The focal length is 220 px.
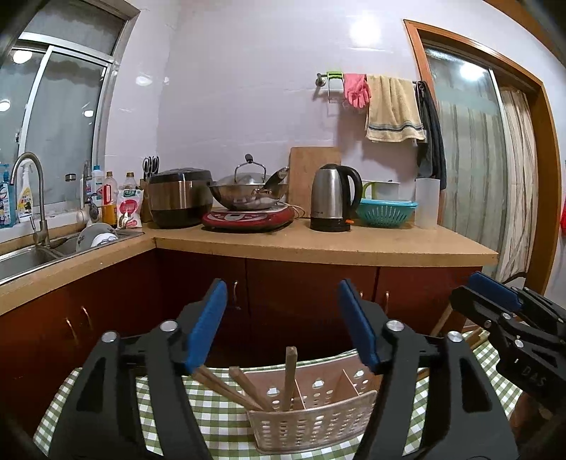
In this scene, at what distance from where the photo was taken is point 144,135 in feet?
3.750

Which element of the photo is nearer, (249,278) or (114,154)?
(249,278)

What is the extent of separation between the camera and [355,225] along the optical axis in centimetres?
85.1

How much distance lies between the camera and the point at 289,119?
41.27 inches

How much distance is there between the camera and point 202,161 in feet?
3.946

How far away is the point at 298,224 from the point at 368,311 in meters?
0.791

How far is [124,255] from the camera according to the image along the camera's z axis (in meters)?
0.533

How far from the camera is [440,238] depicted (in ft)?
2.009

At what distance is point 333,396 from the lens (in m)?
0.234

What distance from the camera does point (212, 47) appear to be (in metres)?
1.050

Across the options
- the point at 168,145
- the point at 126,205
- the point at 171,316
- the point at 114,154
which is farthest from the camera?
the point at 168,145

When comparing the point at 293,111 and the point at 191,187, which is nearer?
the point at 191,187

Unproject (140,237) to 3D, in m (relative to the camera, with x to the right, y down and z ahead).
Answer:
(-0.506, 0.033, 0.652)

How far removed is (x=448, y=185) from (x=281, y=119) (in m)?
1.142

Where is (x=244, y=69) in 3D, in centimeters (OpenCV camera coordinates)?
(-23.1, -95.2, 104.1)

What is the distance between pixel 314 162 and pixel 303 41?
0.779m

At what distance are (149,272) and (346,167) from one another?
0.771 meters
